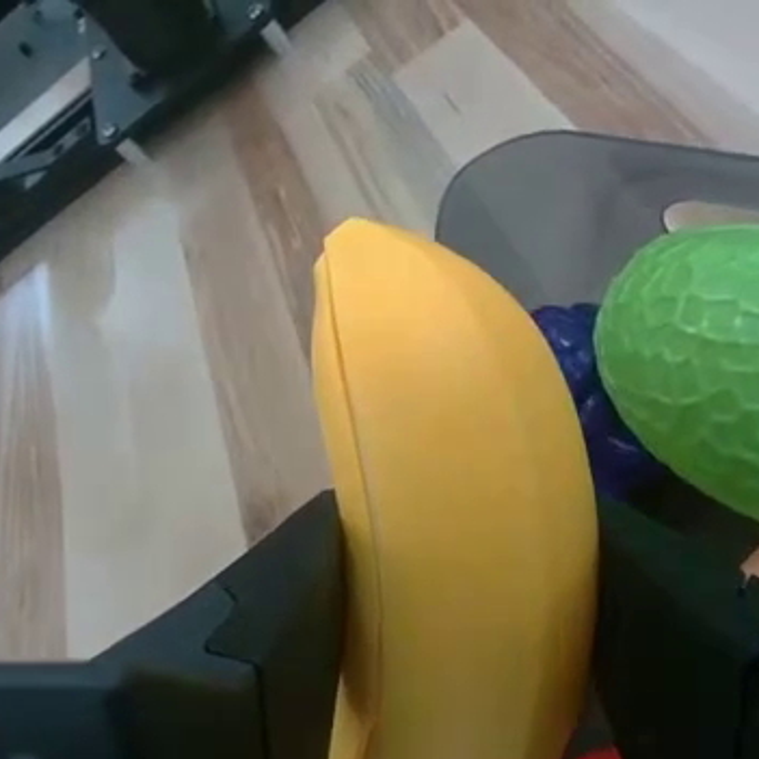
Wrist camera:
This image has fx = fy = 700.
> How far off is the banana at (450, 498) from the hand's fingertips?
~1.1 inches
